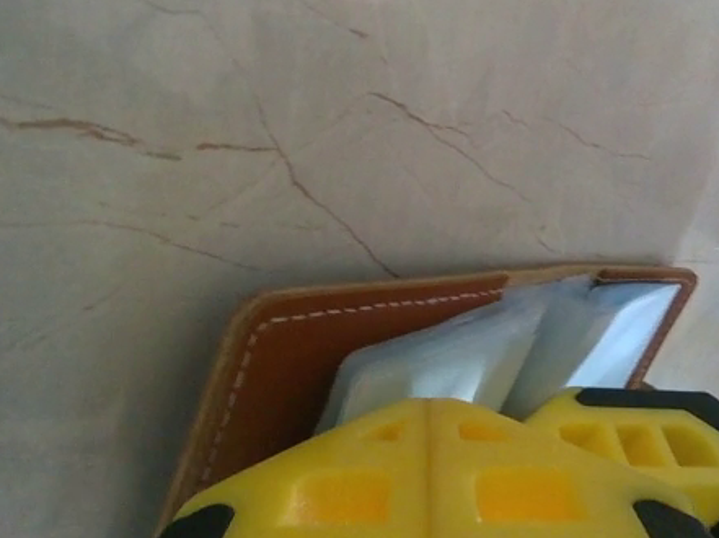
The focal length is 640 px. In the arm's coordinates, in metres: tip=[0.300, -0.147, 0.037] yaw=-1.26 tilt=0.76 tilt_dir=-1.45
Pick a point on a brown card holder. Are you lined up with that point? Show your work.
Brown card holder: pixel (287, 343)
Where the gripper would land if lowered straight down: (343, 354)
Gap right in the image ~ -0.013 m
Gap up in the image ~ 0.018 m
Image right, in the arm's axes = (cos(yaw), sin(yaw)) = (cos(-1.26), sin(-1.26)) = (0.306, -0.952)
Image up, in the arm's axes = (-sin(yaw), cos(yaw)) = (0.952, 0.306)
Move = gap right * image right + gap up * image up = -0.013 * (0.306, -0.952) + 0.018 * (0.952, 0.306) = (0.013, 0.018) m
Target = tip + move = (0.300, -0.147) + (0.013, 0.018) = (0.313, -0.129) m
Distance to move = sqrt(0.013**2 + 0.018**2) = 0.022 m
Lined up (within 0.02 m)? 0.022 >= 0.02, so no
